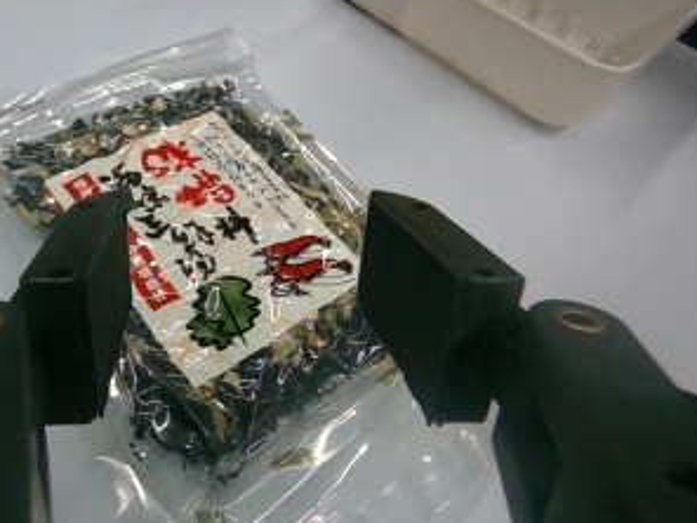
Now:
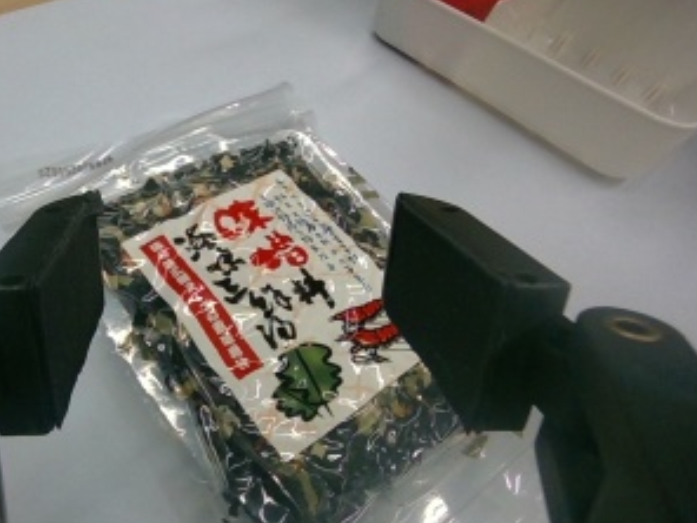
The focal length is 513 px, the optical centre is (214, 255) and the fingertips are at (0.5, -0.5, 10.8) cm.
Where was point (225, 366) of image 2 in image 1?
[141, 297]
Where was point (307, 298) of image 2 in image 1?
[230, 233]
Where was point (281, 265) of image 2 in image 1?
[206, 202]
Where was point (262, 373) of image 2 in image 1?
[178, 304]
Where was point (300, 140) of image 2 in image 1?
[237, 83]
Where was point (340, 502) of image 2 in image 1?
[250, 428]
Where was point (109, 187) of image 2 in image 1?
[36, 127]
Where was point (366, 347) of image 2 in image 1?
[286, 280]
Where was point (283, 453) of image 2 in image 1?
[193, 380]
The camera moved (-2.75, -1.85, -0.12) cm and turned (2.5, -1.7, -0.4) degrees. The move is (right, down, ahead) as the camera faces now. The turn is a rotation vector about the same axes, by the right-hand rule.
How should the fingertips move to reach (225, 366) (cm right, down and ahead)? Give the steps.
Same point in image 1: (141, 297)
Lens distortion: small
With the camera's turn undone = (141, 297) rotated by (-2.5, 1.7, 0.4) degrees = (156, 319)
Shift in x = 156 − 225 = -69 px
Pixels from centre = 156 − 214 = -58 px
Depth = (focal length × move right − pixels from centre × move ahead) ÷ shift = (513 × (-2.75) − (-58) × (-0.12)) ÷ (-69) = (-1410.75 − 6.96) ÷ (-69) = -1417.71 ÷ (-69) = 20.5 cm
Right of the camera = (x − centre x) × depth ÷ focal length = (225 − 214) × 20.5 ÷ 513 = 0.4 cm
Down from the camera = (y − centre y) × depth ÷ focal length = (366 − 255) × 20.5 ÷ 513 = 4.4 cm
From the fingertips = (right, down, depth) − fingertips = (0.4, 4.4, 20.5) − (0.5, -0.5, 10.8) = (-0.1, 4.9, 9.7) cm
Would the fingertips close on that exact spot? no
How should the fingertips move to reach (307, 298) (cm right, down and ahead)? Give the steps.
Same point in image 1: (230, 233)
Lens distortion: small
With the camera's turn undone = (230, 233) rotated by (-2.5, 1.7, 0.4) degrees = (245, 256)
Shift in x = 245 − 307 = -62 px
Pixels from centre = 245 − 214 = 31 px
Depth = (focal length × move right − pixels from centre × move ahead) ÷ shift = (513 × (-2.75) − 31 × (-0.12)) ÷ (-62) = (-1410.75 − (-3.72)) ÷ (-62) = -1407.03 ÷ (-62) = 22.7 cm
Right of the camera = (x − centre x) × depth ÷ focal length = (307 − 214) × 22.7 ÷ 513 = 4.1 cm
Down from the camera = (y − centre y) × depth ÷ focal length = (298 − 255) × 22.7 ÷ 513 = 1.9 cm
From the fingertips = (right, down, depth) − fingertips = (4.1, 1.9, 22.7) − (0.5, -0.5, 10.8) = (3.6, 2.4, 11.9) cm
Would the fingertips close on that exact spot? no
